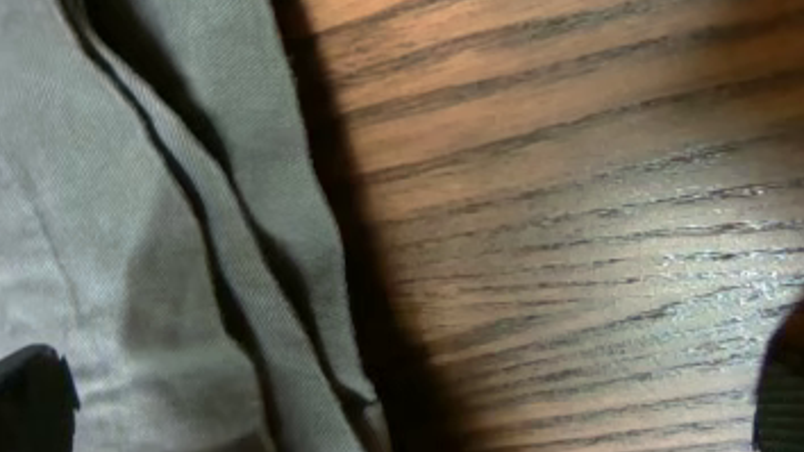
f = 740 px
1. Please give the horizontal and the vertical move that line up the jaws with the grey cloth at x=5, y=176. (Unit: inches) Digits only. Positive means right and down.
(-3, +0)
